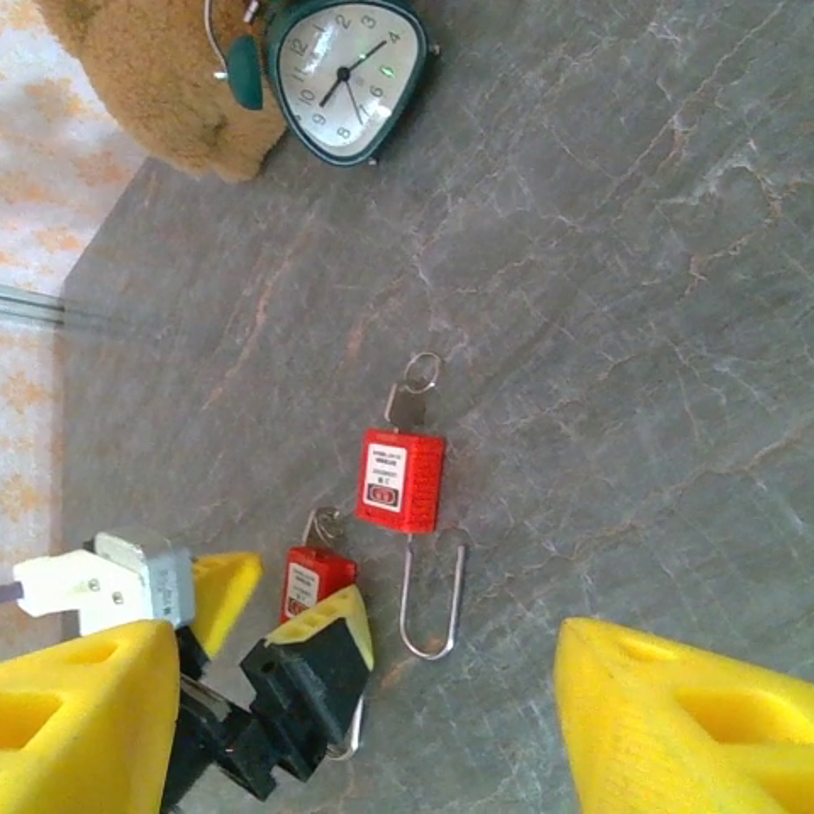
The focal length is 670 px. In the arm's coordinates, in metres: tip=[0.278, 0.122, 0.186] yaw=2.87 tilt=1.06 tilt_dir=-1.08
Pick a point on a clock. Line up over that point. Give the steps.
Clock: pixel (345, 60)
Spot straight below the gripper: (810, 597)
Gap right in the picture ≈ -0.156 m
Gap up in the picture ≈ 0.261 m
Picture right, in the arm's axes = (cos(yaw), sin(yaw)) = (cos(2.87), sin(2.87)) = (-0.963, 0.268)
Picture up, in the arm's axes = (-sin(yaw), cos(yaw)) = (-0.268, -0.963)
Move = gap right * picture right + gap up * picture up = -0.156 * (-0.963, 0.268) + 0.261 * (-0.268, -0.963) = (0.080, -0.293) m
Goal = tip + move = (0.278, 0.122) + (0.080, -0.293) = (0.358, -0.171) m
Distance to move = sqrt(0.080^2 + (-0.293)^2) = 0.304 m
Lined up before moving (within 0.02 m)? 0.304 >= 0.02, so no
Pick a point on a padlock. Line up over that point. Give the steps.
Padlock: pixel (317, 572)
Spot straight below the gripper: (810, 597)
Gap right in the picture ≈ -0.219 m
Gap up in the picture ≈ 0.004 m
Picture right, in the arm's axes = (cos(yaw), sin(yaw)) = (cos(2.87), sin(2.87)) = (-0.963, 0.268)
Picture up, in the arm's axes = (-sin(yaw), cos(yaw)) = (-0.268, -0.963)
Move = gap right * picture right + gap up * picture up = -0.219 * (-0.963, 0.268) + 0.004 * (-0.268, -0.963) = (0.210, -0.063) m
Goal = tip + move = (0.278, 0.122) + (0.210, -0.063) = (0.488, 0.059) m
Distance to move = sqrt(0.210^2 + (-0.063)^2) = 0.219 m
Lined up before moving (within 0.02 m)? 0.219 >= 0.02, so no
